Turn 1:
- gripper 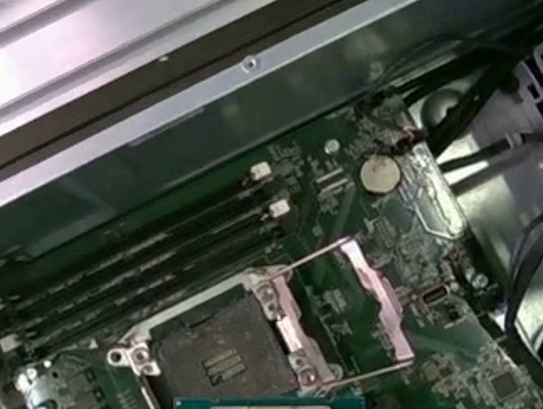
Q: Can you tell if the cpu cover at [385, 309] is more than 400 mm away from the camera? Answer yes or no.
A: no
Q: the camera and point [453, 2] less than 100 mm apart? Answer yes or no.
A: no
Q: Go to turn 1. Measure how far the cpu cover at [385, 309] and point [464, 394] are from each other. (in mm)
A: 86 mm
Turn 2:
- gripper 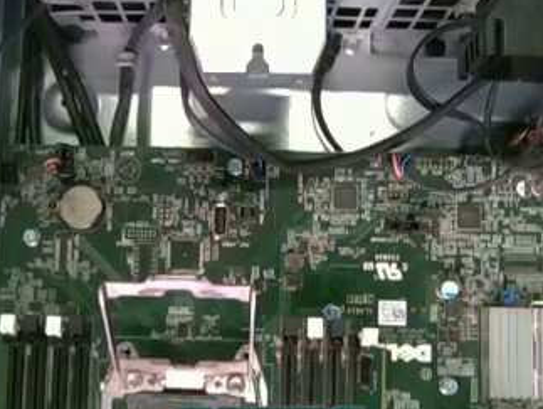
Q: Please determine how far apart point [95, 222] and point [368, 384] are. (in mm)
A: 142 mm
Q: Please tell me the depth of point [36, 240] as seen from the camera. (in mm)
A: 304 mm
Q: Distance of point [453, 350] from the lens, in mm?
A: 308 mm
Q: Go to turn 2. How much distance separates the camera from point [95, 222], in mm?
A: 303 mm
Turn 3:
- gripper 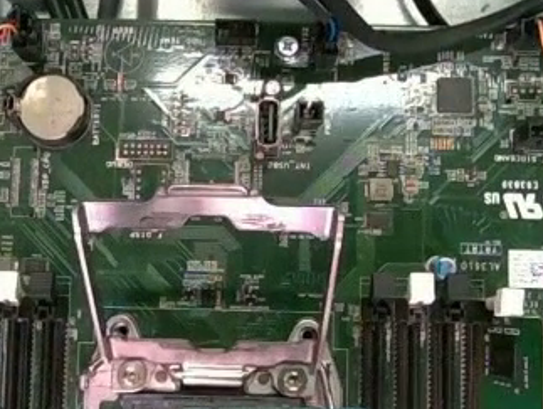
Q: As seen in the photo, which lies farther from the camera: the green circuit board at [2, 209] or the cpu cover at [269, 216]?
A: the green circuit board
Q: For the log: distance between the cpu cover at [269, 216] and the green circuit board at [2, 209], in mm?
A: 94 mm
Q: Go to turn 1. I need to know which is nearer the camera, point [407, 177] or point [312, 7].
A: point [312, 7]
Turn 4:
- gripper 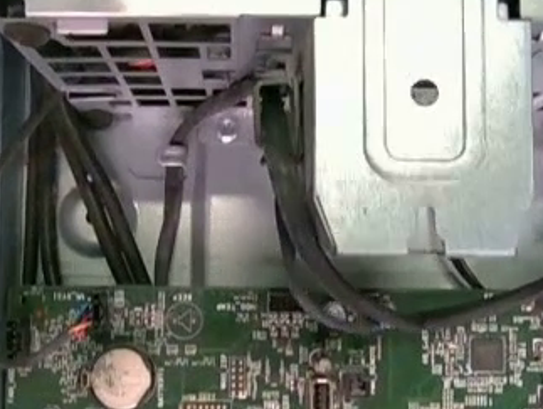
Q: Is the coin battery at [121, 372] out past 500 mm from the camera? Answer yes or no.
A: no
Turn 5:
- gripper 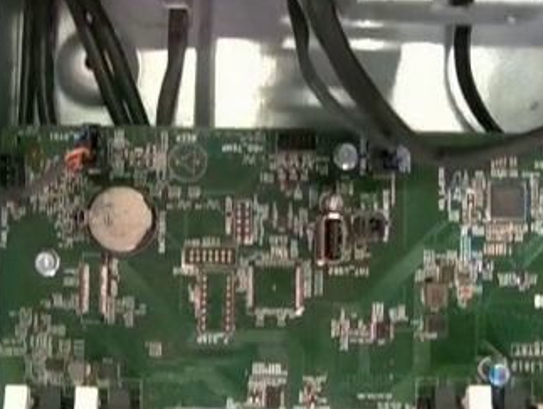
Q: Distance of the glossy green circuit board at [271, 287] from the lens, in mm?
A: 211 mm
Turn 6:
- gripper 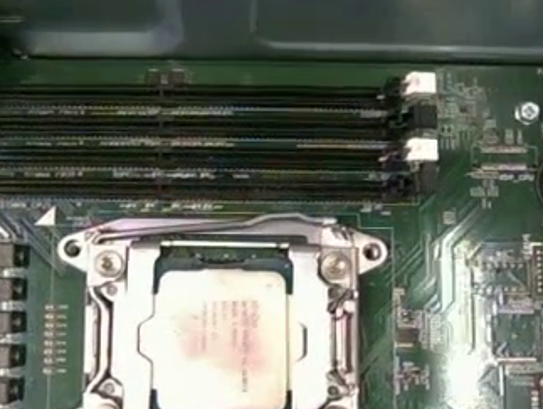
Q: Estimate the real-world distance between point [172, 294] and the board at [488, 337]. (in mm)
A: 100 mm
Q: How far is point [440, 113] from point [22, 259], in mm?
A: 142 mm
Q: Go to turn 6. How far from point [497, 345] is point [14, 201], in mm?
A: 159 mm
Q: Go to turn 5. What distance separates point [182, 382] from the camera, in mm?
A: 206 mm
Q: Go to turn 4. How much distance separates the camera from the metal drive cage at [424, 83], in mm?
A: 152 mm
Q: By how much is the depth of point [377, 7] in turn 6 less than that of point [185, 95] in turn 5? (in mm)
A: 38 mm
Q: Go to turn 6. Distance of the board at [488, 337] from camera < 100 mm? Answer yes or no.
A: no
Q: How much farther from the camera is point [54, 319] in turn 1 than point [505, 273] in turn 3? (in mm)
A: 124 mm
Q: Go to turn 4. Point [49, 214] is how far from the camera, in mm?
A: 236 mm
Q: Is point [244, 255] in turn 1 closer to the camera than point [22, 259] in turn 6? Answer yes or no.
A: no
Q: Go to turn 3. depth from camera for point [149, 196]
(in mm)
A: 201 mm
